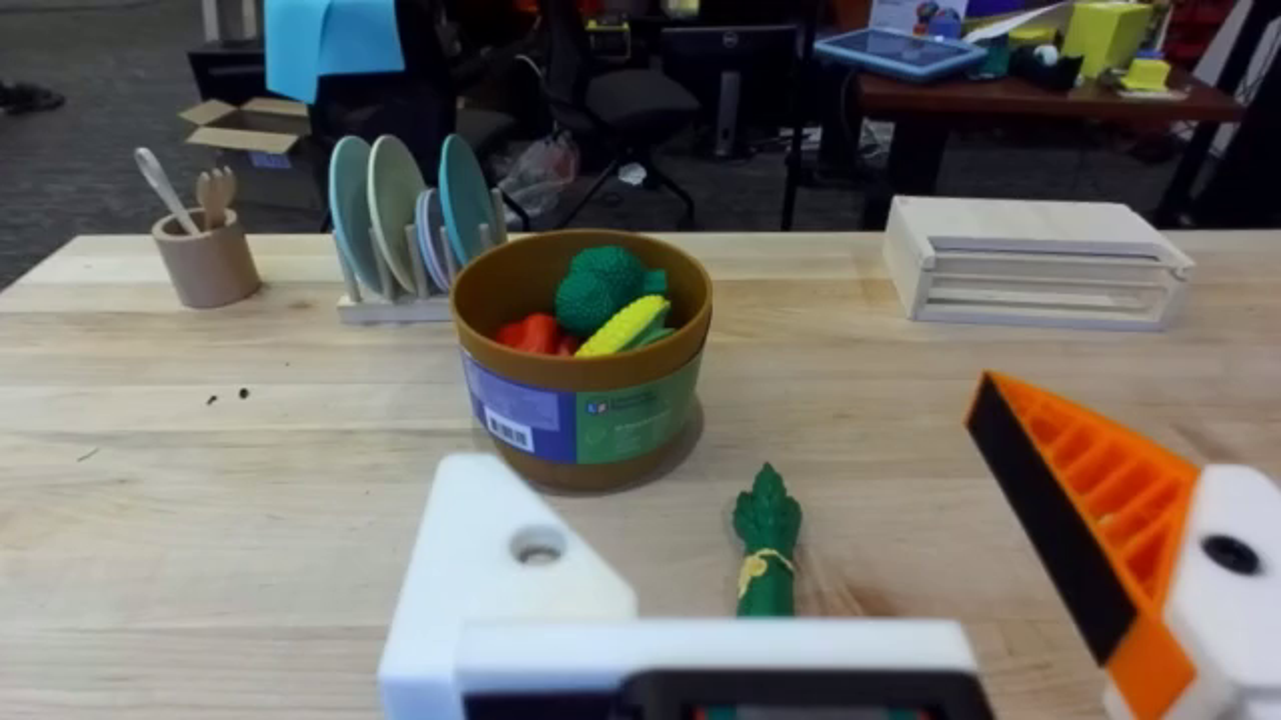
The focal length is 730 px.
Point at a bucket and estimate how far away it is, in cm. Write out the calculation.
Pixel: (585, 417)
Edges: (463, 361), (699, 361)
Apparent size = 699 − 463 = 236 px
Real size ≈ 12.0 cm
Depth = focal length × real size ÷ apparent size = 730 × 12.0 ÷ 236 = 37.1 cm
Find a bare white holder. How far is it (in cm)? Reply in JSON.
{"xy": [407, 307], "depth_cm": 53.6}
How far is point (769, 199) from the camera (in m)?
2.916
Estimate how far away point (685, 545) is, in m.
0.372
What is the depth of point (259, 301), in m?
0.569
